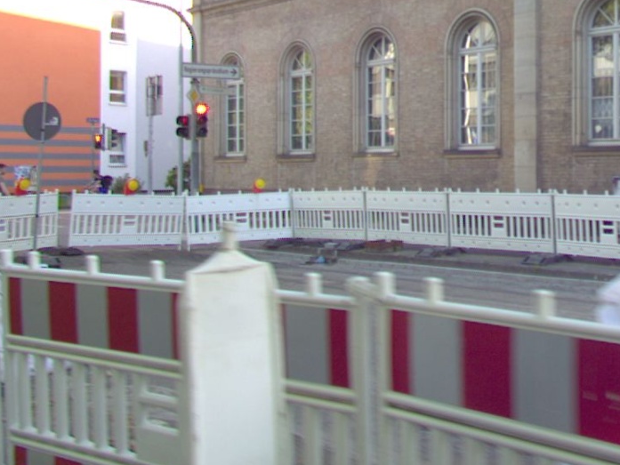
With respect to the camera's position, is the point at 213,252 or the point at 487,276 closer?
the point at 487,276

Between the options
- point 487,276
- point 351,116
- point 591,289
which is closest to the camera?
point 591,289

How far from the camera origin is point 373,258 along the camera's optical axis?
15720mm

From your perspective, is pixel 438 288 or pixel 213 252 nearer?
pixel 438 288

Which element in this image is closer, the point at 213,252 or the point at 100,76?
the point at 213,252

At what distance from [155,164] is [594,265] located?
1319 inches

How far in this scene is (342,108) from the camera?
2107cm

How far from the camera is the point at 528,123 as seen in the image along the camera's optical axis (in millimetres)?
16046

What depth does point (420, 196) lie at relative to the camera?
51.2 ft

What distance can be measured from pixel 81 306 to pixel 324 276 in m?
4.17

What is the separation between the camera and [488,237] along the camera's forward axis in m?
14.5

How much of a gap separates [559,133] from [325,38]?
7.68 m

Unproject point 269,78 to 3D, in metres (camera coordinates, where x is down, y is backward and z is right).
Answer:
(-3.87, -23.37, -0.97)

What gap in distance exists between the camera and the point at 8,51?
131 ft

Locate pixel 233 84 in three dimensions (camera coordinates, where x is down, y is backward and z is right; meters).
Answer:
(-3.99, -25.09, -2.03)

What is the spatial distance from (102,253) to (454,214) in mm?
6620

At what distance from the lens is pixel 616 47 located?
57.0 ft

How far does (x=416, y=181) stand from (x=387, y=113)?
6.79 feet

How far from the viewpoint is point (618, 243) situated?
40.7 ft

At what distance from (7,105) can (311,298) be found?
105 ft

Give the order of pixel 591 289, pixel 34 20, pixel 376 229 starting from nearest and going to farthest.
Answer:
pixel 591 289 → pixel 376 229 → pixel 34 20

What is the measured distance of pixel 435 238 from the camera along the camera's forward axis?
1543cm

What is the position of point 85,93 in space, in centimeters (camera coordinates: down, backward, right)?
(-615, -4213, -979)
